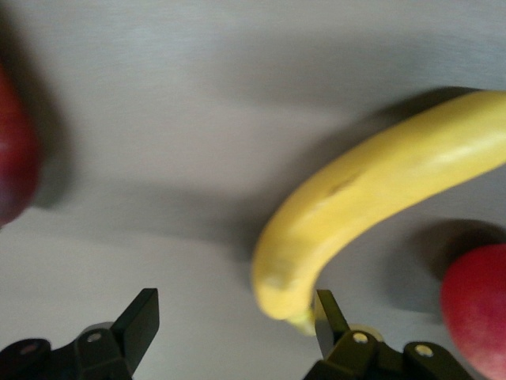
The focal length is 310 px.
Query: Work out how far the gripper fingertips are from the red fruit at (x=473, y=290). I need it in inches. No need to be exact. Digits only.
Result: 5
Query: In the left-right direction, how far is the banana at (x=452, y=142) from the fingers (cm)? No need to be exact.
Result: right: 10
